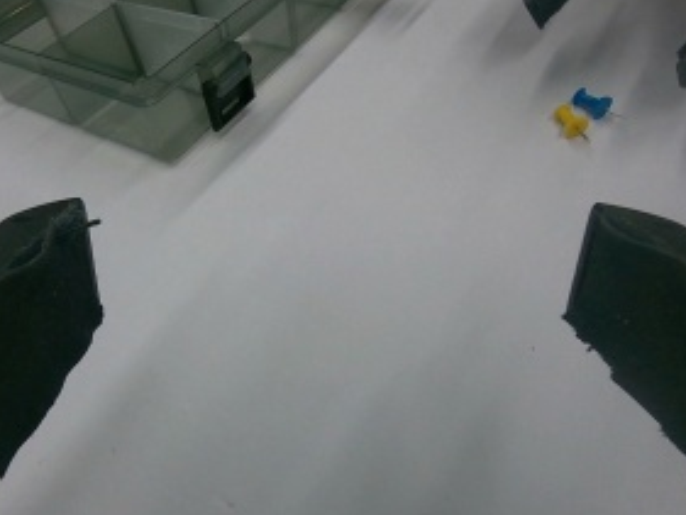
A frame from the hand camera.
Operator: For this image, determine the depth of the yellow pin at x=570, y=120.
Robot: ~217 mm
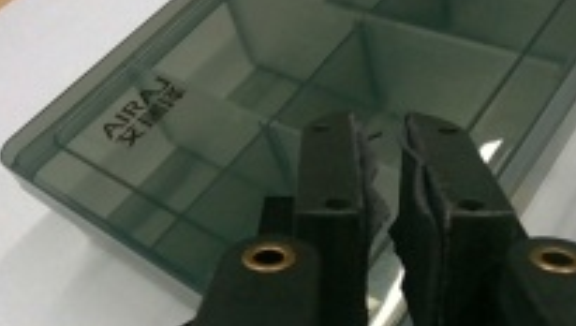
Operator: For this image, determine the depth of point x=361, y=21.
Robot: ~191 mm
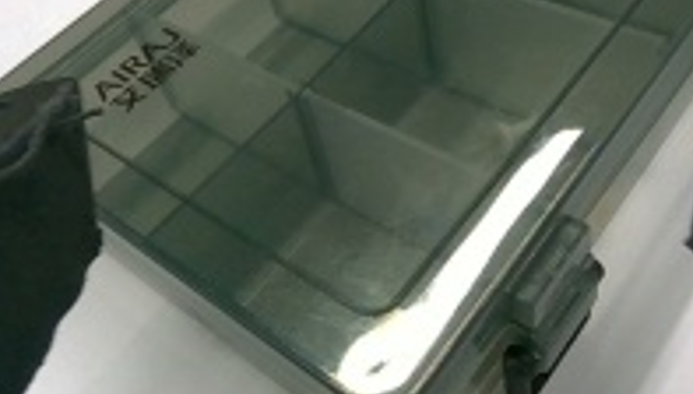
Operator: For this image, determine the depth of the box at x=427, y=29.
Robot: ~202 mm
